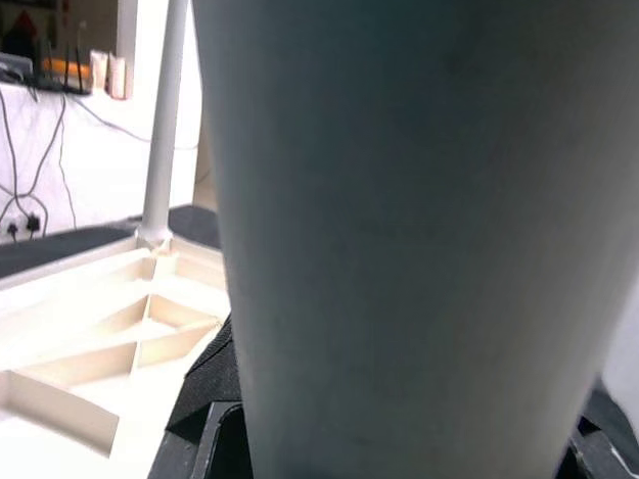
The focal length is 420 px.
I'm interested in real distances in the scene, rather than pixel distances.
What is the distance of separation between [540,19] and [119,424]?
344 mm

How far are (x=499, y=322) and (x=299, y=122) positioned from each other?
0.105 feet

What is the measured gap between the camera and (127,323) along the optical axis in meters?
0.43

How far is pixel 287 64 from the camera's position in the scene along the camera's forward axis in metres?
0.04

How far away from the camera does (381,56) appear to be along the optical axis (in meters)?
0.04

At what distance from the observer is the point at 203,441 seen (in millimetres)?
61

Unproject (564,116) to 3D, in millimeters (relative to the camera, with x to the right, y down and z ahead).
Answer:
(24, -12, 40)

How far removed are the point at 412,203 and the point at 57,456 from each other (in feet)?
1.10

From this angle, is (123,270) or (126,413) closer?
(126,413)

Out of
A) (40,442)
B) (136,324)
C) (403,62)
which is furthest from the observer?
(136,324)

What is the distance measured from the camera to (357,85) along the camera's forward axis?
40mm

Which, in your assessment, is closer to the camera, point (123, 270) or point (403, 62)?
point (403, 62)

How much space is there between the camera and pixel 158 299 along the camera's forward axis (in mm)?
500

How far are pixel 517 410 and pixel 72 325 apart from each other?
1.592 feet

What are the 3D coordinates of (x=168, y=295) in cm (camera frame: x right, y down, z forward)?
(-19.2, 7.0, 52.6)

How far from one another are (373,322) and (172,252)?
0.59m

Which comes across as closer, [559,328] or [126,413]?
[559,328]

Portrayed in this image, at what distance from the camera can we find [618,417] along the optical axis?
68mm

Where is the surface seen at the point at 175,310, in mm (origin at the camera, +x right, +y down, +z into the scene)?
(-174, 85, 499)

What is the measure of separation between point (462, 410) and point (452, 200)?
0.03 metres

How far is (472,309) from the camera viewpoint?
0.154 feet

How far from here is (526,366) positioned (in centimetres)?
5.1

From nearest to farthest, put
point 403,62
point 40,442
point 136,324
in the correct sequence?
1. point 403,62
2. point 40,442
3. point 136,324
